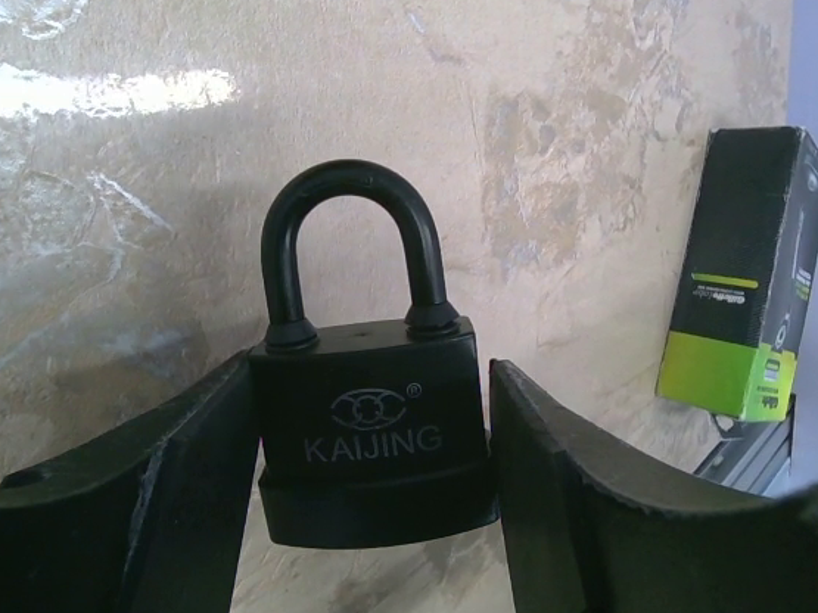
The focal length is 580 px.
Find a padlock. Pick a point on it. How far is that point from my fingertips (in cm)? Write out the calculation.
Where the fingertips would meet: at (377, 372), depth ≈ 14.8 cm
Padlock: at (372, 419), depth ≈ 12.6 cm
Forward = object depth − fingertip depth = 12.6 − 14.8 = -2.2 cm
Right of the fingertips ≈ 0.0 cm
Down from the fingertips ≈ 0.7 cm
Straight-line distance = √(forward² + right² + down²) = √((-2.2)² + 0.0² + 0.7²) = 2.3 cm
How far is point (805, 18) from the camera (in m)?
0.485
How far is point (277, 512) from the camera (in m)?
0.123
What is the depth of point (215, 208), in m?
0.163
